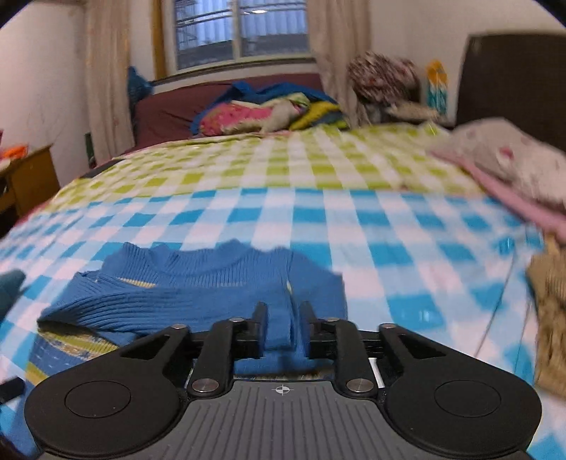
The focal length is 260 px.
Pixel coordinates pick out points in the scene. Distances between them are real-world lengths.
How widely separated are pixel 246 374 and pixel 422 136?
1.216 m

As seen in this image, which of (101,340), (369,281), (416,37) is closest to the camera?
(101,340)

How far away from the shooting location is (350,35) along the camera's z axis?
5.015 ft

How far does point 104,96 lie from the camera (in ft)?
5.209

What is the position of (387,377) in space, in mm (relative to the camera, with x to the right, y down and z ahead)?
(31, 40, 67)

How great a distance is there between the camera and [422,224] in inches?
16.25

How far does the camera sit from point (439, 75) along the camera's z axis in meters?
1.237

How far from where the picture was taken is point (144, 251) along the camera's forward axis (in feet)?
1.087

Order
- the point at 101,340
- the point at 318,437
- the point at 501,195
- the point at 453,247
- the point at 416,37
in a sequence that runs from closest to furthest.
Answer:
the point at 318,437 < the point at 101,340 < the point at 453,247 < the point at 501,195 < the point at 416,37

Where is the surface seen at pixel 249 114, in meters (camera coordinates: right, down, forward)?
(-0.222, -0.838, 1.540)

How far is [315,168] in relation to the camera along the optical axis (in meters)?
0.643

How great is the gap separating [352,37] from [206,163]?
1.767 meters

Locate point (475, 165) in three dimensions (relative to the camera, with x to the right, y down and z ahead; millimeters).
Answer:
(540, -222, 572)

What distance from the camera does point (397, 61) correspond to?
138.2 centimetres

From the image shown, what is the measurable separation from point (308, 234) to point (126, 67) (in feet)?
7.980

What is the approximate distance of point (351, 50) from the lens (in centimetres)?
158.5

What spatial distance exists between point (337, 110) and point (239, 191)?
55.29 inches

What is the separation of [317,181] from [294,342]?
0.437 meters

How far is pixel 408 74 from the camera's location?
4.547 feet

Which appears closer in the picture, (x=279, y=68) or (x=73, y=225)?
(x=73, y=225)

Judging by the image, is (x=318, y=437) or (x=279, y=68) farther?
(x=279, y=68)

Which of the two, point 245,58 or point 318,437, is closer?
point 318,437

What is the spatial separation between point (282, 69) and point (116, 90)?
1.433 m
